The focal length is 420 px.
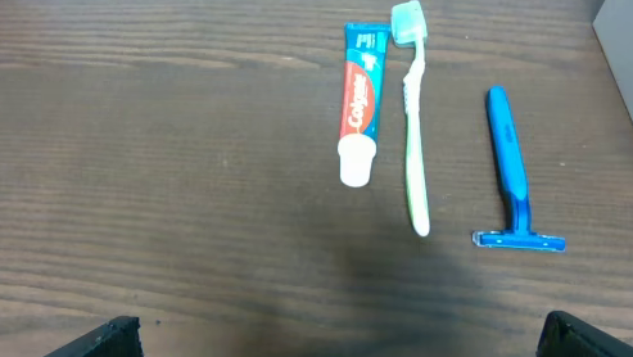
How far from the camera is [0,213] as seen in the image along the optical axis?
24.5cm

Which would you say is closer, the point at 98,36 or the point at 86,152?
the point at 86,152

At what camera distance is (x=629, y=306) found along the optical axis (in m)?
0.188

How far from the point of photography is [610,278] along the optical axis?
197 millimetres

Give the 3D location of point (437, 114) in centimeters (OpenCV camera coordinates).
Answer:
(7.8, -4.1, 26.6)

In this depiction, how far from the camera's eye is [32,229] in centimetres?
23.7

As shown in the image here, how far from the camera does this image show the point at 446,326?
19.0 centimetres

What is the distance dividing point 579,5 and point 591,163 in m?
0.161

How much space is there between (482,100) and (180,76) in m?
0.210

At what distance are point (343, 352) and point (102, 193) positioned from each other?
0.167 meters

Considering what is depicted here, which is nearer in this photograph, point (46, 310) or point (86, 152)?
point (46, 310)

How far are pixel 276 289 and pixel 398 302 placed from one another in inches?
2.37

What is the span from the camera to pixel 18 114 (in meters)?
0.292

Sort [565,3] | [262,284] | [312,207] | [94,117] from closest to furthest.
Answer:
[262,284], [312,207], [94,117], [565,3]

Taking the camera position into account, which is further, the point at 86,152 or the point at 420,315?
the point at 86,152

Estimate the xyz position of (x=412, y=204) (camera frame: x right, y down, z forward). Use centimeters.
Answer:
(5.3, 1.4, 22.5)

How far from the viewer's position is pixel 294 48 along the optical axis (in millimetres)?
314

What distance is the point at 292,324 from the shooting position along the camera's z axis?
7.74 inches

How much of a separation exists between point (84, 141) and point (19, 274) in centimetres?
9.0

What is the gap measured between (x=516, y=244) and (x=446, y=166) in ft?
0.198

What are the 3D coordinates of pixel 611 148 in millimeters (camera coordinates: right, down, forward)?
(176, -18, 241)

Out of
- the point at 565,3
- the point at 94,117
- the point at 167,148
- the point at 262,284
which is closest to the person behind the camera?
the point at 262,284

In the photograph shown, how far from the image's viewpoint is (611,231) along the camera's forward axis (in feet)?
0.692
